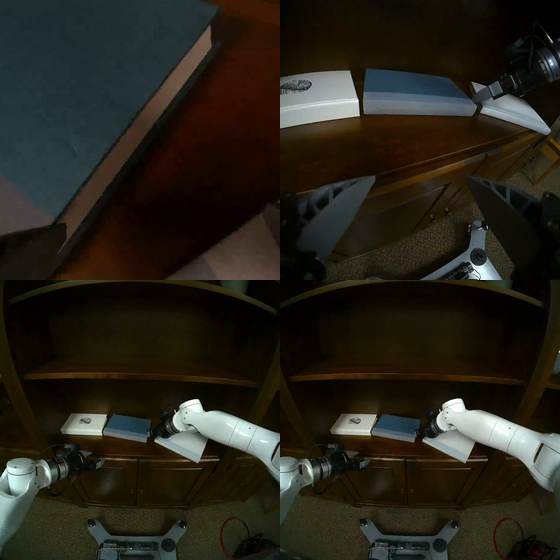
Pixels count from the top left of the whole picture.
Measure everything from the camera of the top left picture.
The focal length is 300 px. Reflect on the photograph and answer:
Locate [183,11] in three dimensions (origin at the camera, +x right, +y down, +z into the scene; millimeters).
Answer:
(21, -65, 146)

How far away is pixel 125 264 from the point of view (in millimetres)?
131

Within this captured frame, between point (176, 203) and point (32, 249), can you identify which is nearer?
point (32, 249)

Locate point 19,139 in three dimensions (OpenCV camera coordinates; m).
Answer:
(-0.055, -0.001, 0.134)

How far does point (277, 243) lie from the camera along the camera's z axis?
3.96 inches

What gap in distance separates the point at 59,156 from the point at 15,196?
24 mm

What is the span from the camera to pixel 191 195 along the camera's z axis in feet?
0.454

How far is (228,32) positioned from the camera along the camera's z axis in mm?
176

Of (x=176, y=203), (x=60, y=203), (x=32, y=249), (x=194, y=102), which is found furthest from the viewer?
(x=194, y=102)

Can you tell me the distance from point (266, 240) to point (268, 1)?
153 millimetres

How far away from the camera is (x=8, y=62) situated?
156 mm

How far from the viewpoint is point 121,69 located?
0.138m

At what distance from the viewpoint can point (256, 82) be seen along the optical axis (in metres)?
0.157

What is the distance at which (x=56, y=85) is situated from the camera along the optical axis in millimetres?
142

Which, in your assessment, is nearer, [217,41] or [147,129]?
[147,129]

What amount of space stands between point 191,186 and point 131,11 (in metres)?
0.095

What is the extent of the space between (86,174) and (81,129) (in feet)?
0.069

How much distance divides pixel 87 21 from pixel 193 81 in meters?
0.066

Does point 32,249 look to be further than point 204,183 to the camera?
No

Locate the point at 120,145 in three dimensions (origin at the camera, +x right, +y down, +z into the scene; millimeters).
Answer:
(-9, 2, 137)

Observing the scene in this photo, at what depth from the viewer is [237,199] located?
0.133 metres

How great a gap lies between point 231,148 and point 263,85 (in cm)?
4.1

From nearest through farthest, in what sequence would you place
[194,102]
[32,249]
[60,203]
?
[32,249], [60,203], [194,102]
